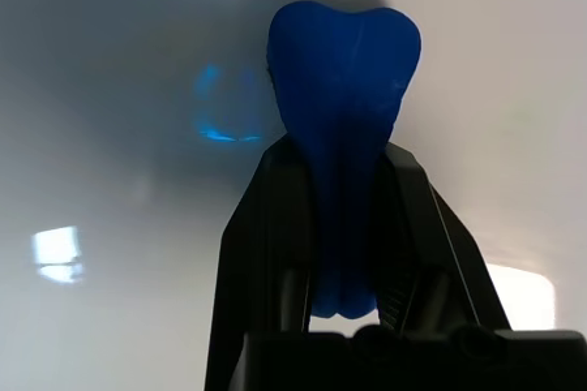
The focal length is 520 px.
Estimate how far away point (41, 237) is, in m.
0.148
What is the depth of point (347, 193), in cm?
12.1
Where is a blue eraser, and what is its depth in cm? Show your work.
Position in the image: (342, 68)
Edges: (321, 315), (347, 13)
Size in pixels = sqrt((347 - 321)**2 + (315 - 13)**2) = 303 px
Real size ~ 7.2 cm
Depth = focal length * real size / size in pixels = 520 * 7.2 / 303 = 12.4 cm
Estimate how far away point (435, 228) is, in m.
0.096
